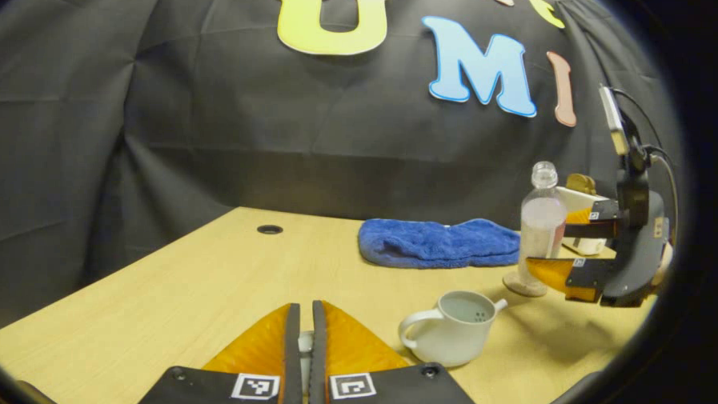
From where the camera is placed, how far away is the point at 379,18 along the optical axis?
0.553 m

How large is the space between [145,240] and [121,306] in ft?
1.963

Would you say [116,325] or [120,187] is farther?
[120,187]

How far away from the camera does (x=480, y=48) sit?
1.914 feet

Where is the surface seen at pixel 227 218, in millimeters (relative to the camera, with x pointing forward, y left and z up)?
(577, 324, -48)

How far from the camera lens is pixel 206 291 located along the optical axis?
0.845ft

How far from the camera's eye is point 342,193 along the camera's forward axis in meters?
0.661

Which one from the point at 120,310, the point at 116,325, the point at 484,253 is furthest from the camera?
the point at 484,253

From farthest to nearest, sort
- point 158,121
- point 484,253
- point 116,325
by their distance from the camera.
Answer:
point 158,121, point 484,253, point 116,325

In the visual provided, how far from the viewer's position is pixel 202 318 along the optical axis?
0.206 meters

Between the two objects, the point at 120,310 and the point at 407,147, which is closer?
the point at 120,310

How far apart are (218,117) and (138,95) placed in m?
0.314

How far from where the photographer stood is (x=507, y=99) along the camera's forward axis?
614 millimetres

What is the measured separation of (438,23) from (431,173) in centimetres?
52.1

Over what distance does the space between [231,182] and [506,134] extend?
0.796 metres

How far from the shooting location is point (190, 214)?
2.023ft

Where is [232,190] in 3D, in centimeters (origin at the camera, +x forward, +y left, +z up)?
(63.2, 34.0, 3.6)

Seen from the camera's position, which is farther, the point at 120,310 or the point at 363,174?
the point at 363,174

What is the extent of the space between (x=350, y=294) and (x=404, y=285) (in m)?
0.092

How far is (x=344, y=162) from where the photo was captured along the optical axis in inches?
24.78

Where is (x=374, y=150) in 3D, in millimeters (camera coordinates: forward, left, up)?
(627, -41, 146)

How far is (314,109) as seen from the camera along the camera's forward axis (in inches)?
23.30

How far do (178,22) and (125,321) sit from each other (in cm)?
89.6
